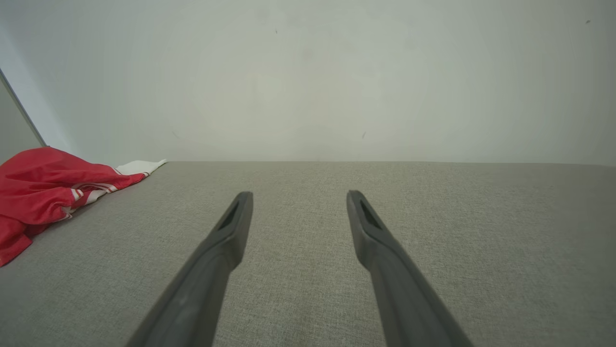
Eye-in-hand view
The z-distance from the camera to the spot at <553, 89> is 41.3 cm.
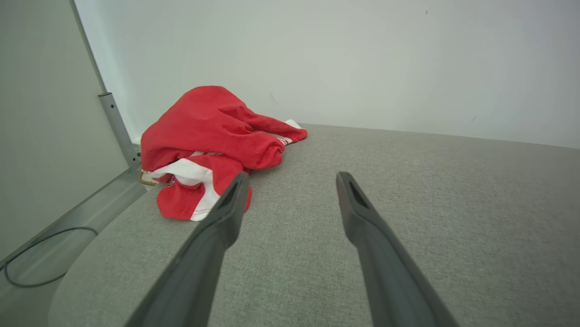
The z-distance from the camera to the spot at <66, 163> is 61.0 cm.
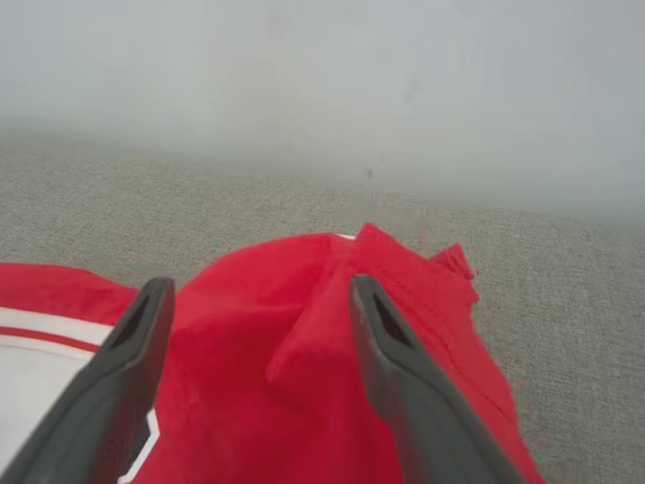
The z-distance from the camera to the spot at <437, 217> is 26.3 cm.
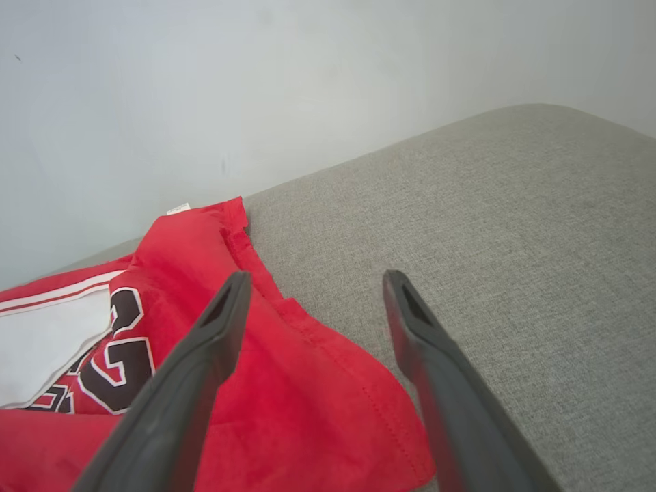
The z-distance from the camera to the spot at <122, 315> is 21.6 cm.
